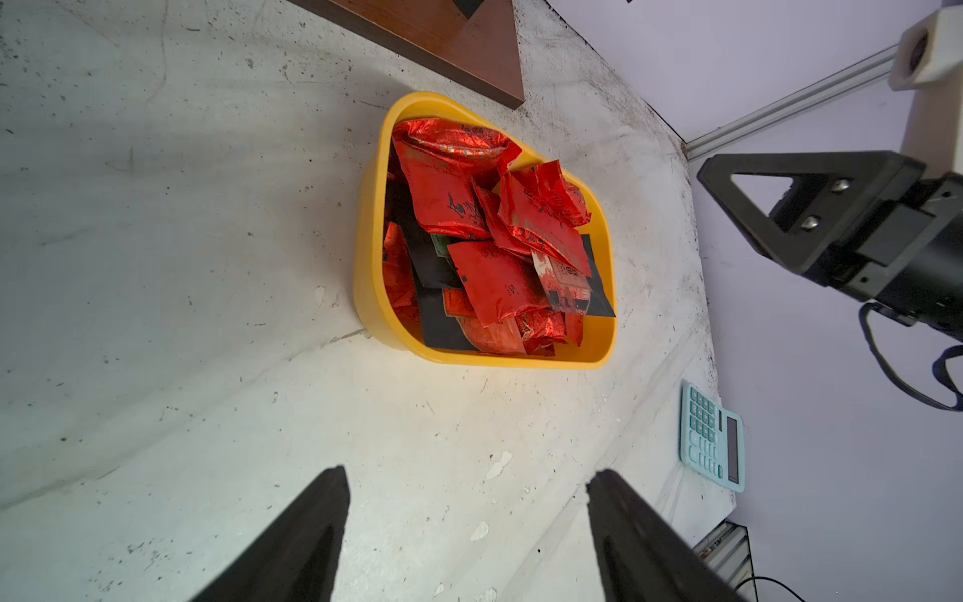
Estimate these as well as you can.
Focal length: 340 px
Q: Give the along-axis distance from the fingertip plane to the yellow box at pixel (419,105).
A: About 17.8 cm
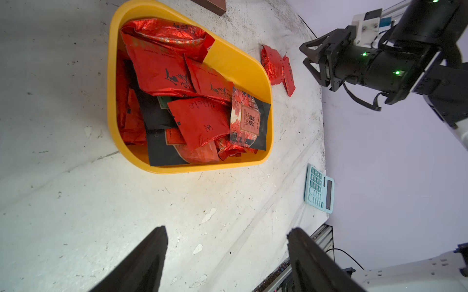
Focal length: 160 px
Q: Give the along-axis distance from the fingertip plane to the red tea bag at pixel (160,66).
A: About 11.7 cm
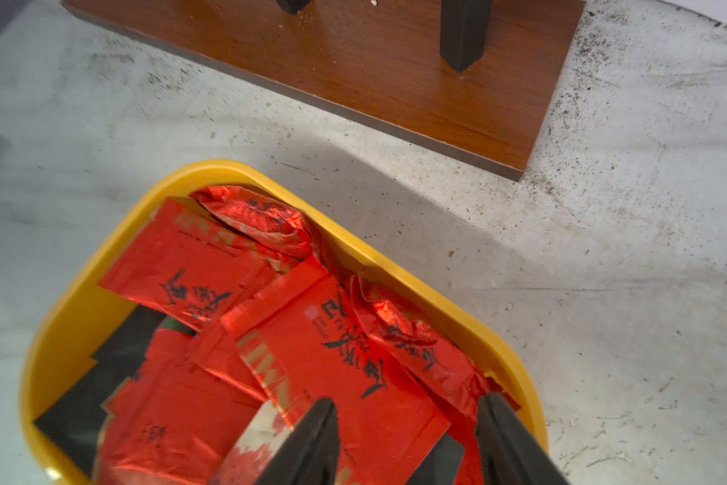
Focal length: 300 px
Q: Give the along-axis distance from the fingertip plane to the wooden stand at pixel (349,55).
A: About 22.3 cm
